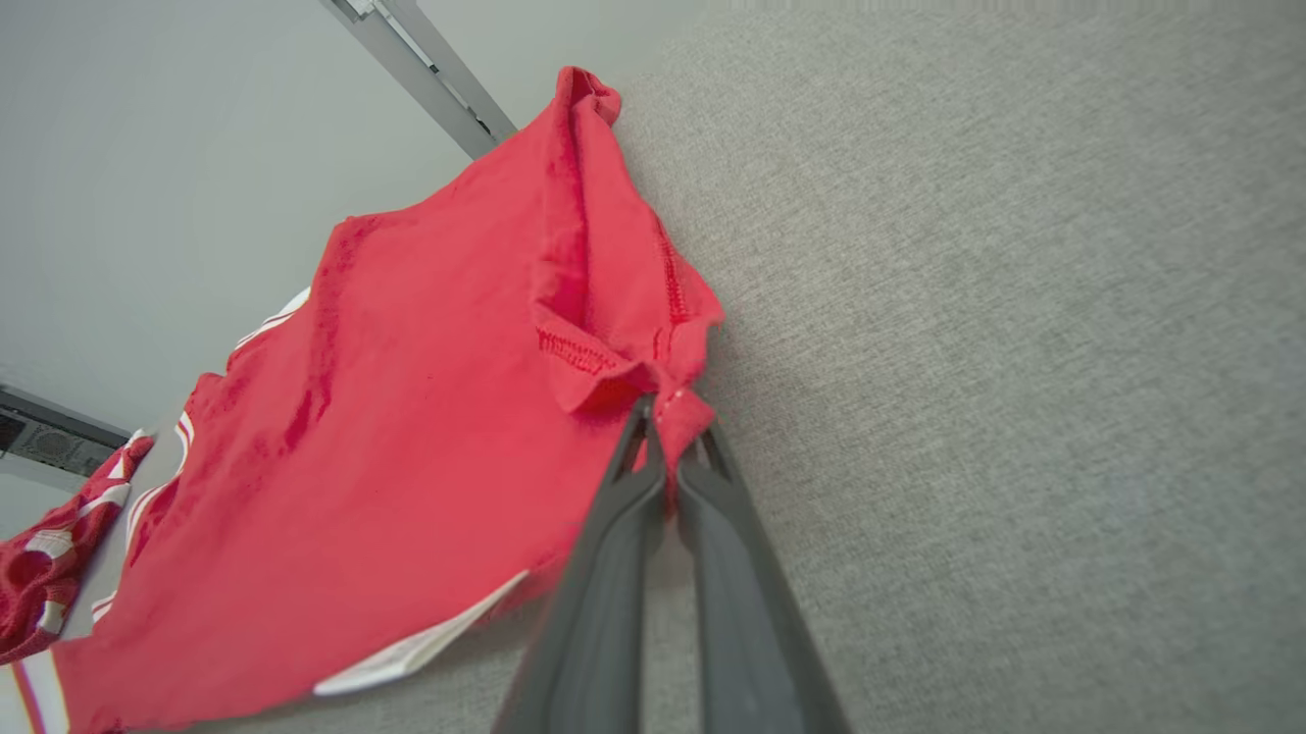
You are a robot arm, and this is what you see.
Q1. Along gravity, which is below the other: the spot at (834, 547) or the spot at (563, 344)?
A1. Of the spot at (834, 547) and the spot at (563, 344), the spot at (834, 547) is lower.

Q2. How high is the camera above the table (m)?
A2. The lens's height over the table is 0.13 m.

